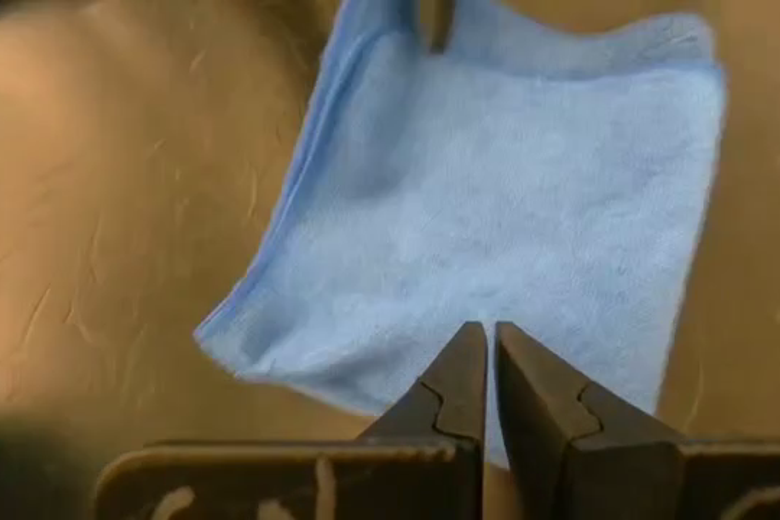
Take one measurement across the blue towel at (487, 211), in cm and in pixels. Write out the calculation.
Physical size: about 13.8 cm
Edges: (282, 196), (700, 227)
Size in the image = sqrt((700 - 282)^2 + (227 - 196)^2) = 419 px
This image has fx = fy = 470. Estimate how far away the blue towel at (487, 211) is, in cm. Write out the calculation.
Distance from the camera = focal length * physical size / size in the image = 470 * 13.8 / 419 = 15.5 cm
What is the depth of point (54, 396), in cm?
17.0
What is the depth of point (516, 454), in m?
0.086
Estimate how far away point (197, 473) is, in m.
0.035
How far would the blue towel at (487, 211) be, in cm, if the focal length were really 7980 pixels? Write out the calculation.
Distance from the camera = focal length * physical size / size in the image = 7980 * 13.8 / 419 = 262.8 cm
